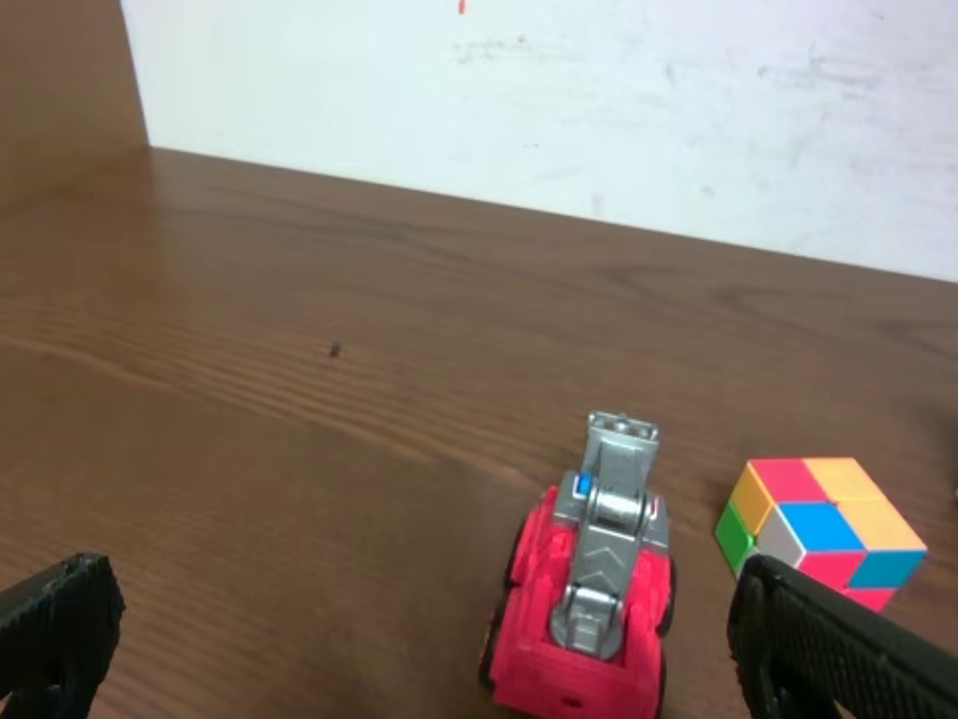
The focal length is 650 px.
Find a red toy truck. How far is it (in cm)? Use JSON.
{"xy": [573, 652], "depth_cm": 21.1}
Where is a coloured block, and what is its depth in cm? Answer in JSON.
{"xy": [733, 532], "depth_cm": 28.9}
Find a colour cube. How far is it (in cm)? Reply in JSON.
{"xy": [807, 516], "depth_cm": 25.4}
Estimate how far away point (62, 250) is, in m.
0.518
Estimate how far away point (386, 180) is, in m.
0.653
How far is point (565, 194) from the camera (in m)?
0.597
